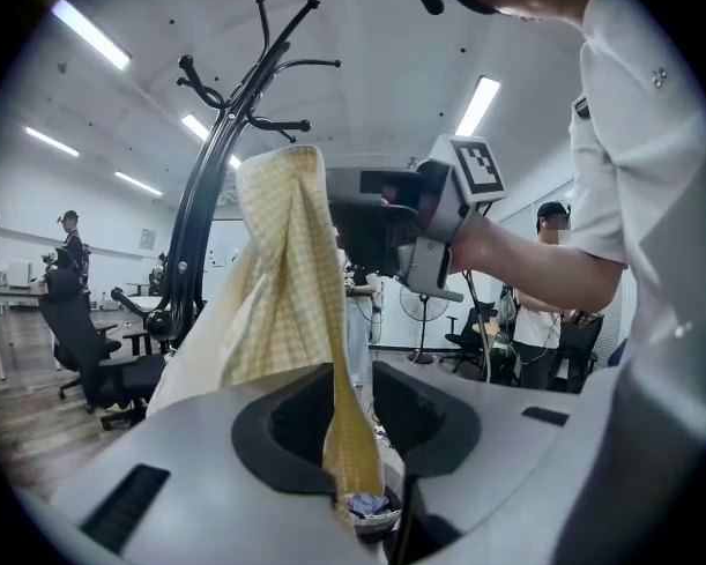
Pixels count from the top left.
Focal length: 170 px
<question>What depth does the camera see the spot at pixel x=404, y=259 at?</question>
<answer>Close to 15.2 cm.</answer>
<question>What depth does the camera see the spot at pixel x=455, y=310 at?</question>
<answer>Close to 301.9 cm.</answer>
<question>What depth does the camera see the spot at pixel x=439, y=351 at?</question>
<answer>Close to 302.6 cm.</answer>
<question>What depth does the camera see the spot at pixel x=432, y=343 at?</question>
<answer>Close to 305.4 cm.</answer>
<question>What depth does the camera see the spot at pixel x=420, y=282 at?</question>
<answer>Close to 15.1 cm.</answer>
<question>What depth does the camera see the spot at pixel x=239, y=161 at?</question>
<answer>Close to 208.0 cm.</answer>
